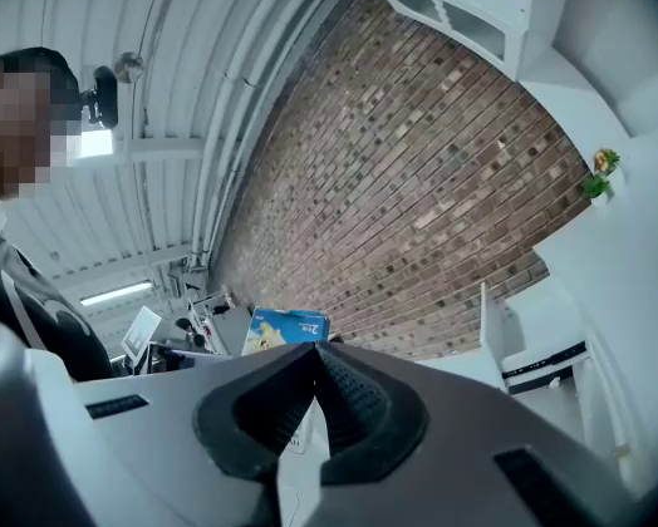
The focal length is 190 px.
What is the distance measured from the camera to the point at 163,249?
2577 mm

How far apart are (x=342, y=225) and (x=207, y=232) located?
204.5cm

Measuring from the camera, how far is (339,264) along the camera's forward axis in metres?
1.30

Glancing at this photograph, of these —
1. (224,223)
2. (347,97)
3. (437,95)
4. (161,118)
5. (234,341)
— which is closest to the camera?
(437,95)

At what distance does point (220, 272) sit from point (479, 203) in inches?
143.89

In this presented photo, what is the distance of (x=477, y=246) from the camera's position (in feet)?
2.45

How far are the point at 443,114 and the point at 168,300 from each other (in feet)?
16.93

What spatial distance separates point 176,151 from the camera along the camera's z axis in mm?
1254

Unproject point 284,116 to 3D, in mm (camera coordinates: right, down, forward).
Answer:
(-338, -1160, 1225)

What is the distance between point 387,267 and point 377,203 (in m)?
0.37

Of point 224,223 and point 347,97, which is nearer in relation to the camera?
point 347,97

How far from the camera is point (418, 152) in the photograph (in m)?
0.78

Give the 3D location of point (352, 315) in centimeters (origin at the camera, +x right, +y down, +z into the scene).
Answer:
(16.9, 37.8, 136.4)

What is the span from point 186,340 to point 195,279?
4.08 meters

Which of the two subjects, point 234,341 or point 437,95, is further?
point 234,341

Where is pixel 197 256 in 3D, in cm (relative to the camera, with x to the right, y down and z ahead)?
(-210.6, -8.5, 266.9)

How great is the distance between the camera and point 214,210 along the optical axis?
1972mm

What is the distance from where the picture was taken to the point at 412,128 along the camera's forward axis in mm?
756

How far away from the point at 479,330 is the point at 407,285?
0.45m

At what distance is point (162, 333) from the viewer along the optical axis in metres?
0.18

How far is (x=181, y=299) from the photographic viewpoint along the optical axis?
3617 mm

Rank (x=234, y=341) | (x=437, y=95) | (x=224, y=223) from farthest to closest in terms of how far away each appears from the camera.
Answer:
(x=224, y=223) > (x=234, y=341) > (x=437, y=95)

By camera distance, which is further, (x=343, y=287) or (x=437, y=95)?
(x=343, y=287)
